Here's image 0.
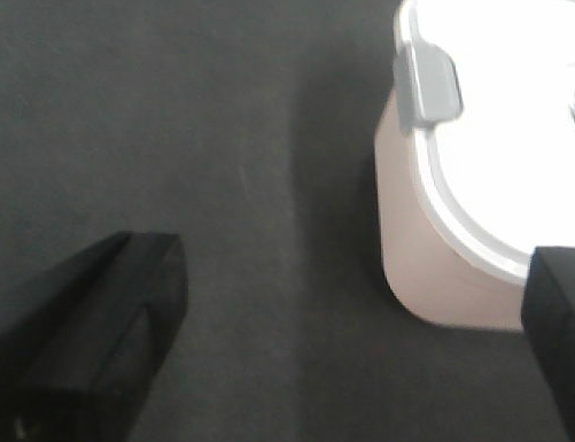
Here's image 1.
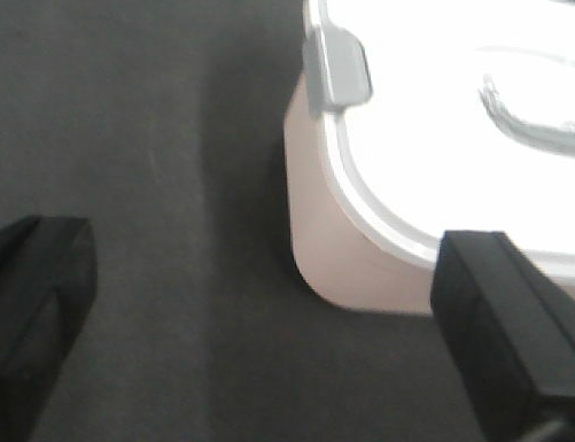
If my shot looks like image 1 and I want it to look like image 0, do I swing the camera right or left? left
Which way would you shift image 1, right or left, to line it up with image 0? right
